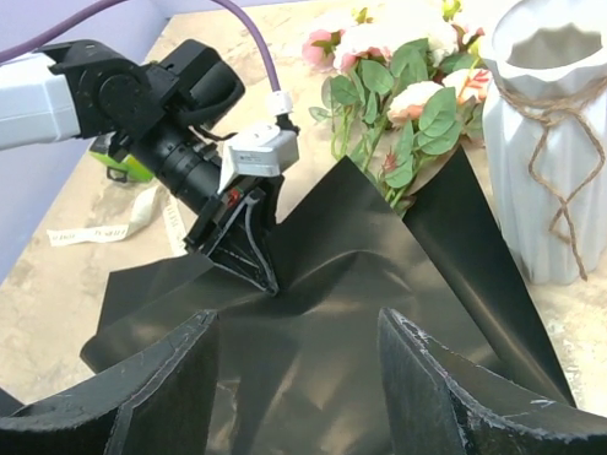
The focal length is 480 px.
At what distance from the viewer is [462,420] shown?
0.07 meters

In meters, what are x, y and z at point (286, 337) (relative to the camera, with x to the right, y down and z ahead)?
(-0.017, 0.111, 0.479)

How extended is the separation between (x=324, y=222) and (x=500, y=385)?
39.4cm

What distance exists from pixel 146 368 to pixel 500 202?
31.2 cm

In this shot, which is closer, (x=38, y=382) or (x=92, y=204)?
(x=38, y=382)

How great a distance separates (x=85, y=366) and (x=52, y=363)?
7.1 cm

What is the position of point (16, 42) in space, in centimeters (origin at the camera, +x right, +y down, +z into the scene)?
(-43.9, -28.2, 74.8)

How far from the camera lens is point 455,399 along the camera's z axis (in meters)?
0.08

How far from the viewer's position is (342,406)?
0.43 metres

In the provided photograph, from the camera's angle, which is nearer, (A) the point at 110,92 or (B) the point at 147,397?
(B) the point at 147,397

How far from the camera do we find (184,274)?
1.937 feet

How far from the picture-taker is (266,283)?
0.48m

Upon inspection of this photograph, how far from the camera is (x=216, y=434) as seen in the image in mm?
455

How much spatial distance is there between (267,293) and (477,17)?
0.39 m

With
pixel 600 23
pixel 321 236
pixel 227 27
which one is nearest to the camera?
pixel 600 23

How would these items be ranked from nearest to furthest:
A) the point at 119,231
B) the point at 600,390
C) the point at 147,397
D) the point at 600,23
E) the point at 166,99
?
the point at 147,397
the point at 600,23
the point at 600,390
the point at 166,99
the point at 119,231

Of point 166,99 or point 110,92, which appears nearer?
point 110,92

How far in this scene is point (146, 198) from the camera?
0.67m

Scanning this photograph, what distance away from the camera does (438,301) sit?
16.62 inches

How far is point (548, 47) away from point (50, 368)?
63.9 centimetres

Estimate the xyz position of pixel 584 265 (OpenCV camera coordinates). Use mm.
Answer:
(221, 30, 376)

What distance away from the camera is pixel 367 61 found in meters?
0.55

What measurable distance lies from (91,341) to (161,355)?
53.5 cm
